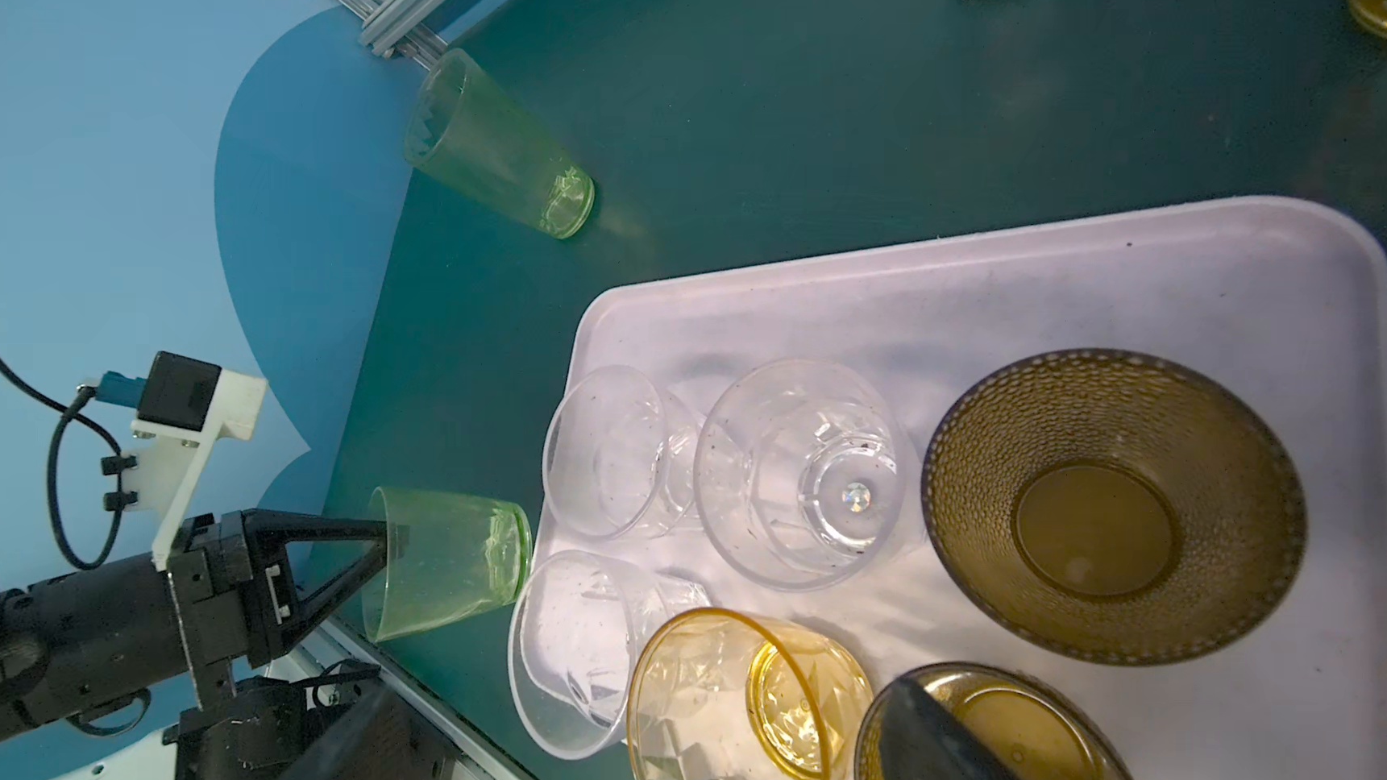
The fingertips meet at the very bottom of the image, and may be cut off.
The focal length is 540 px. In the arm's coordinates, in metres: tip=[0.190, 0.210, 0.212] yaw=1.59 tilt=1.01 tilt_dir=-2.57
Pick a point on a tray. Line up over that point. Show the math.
Tray: at (1247, 288)
Going straight down, the gripper lands at: (919, 669)
Offset right in the image ≈ 0.133 m
Offset up in the image ≈ 0.128 m
Image right, in the arm's axes = (cos(yaw), sin(yaw)) = (cos(1.59), sin(1.59)) = (-0.019, 1.000)
Image up, in the arm's axes = (-sin(yaw), cos(yaw)) = (-1.000, -0.019)
Move = offset right × image right + offset up × image up = 0.133 × (-0.019, 1.000) + 0.128 × (-1.000, -0.019) = (-0.131, 0.131) m
Target = tip + move = (0.190, 0.210) + (-0.131, 0.131) = (0.059, 0.341) m
Distance to move = √((-0.131)² + 0.131²) = 0.185 m
Lined up before the move (within 0.02 m)? 0.185 ≥ 0.02, so no
